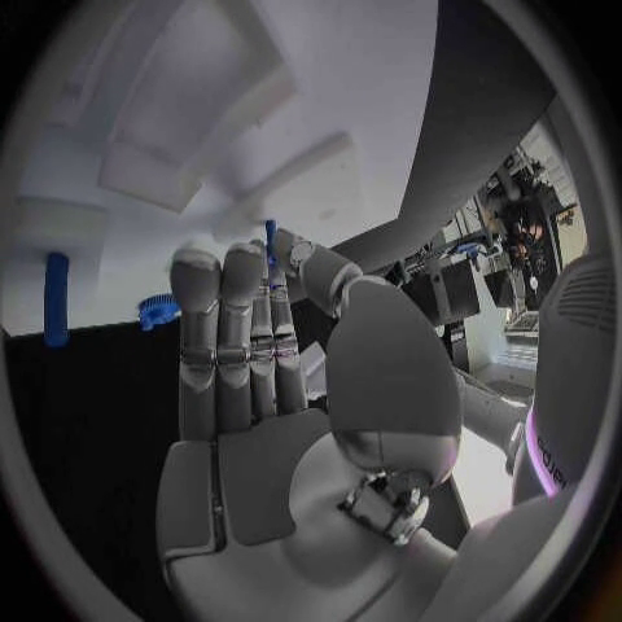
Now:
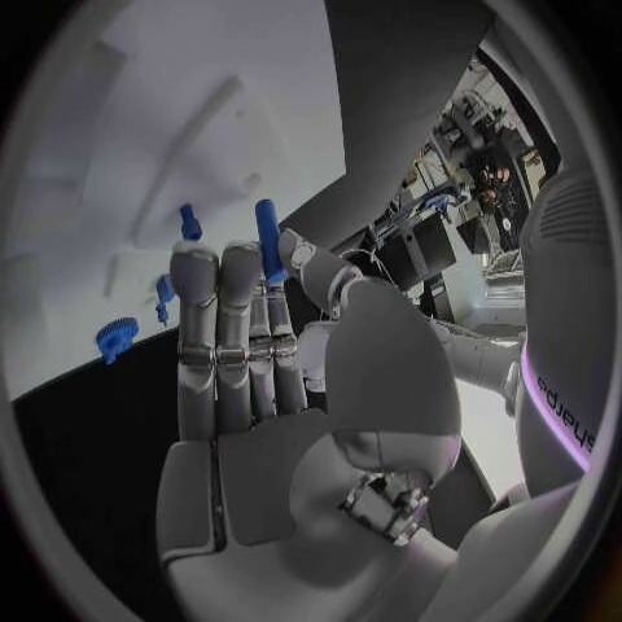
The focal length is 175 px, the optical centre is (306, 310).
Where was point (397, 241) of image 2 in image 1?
[424, 280]
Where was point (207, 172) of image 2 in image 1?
[297, 201]
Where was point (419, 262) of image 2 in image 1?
[443, 305]
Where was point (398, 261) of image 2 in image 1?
[423, 299]
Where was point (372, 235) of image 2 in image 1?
[401, 269]
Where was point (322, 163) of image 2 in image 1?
[382, 210]
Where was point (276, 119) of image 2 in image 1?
[362, 173]
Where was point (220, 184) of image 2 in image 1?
[302, 212]
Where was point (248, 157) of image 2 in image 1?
[331, 196]
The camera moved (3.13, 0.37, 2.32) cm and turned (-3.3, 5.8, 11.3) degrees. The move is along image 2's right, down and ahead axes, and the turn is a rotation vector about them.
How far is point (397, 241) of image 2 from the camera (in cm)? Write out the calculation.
In image 1: (424, 280)
Lens distortion: too large to triangulate
Estimated depth: about 103.4 cm
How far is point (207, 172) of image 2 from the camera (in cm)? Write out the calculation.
In image 1: (297, 201)
Lens distortion: too large to triangulate
Estimated depth: about 8.6 cm
